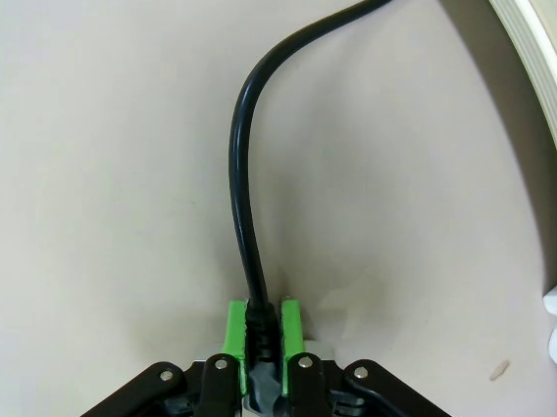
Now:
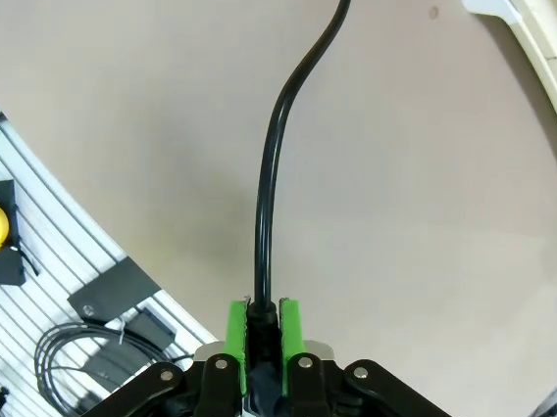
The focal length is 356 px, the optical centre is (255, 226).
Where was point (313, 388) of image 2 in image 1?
on the gripper
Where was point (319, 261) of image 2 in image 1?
out of view
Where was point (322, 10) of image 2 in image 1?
hidden
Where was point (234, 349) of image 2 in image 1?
on the gripper
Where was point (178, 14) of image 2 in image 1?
[108, 347]
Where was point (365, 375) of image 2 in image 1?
on the gripper
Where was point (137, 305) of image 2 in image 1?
out of view
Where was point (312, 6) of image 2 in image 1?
hidden
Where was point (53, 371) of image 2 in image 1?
out of view
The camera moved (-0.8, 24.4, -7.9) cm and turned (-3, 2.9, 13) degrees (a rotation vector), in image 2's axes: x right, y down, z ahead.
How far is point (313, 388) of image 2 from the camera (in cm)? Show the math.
In image 1: it moves with the camera, so can't triangulate
Depth ≈ 8.8 cm
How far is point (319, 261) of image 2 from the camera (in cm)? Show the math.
In image 1: out of view, so can't triangulate
Depth ≈ 30.3 cm
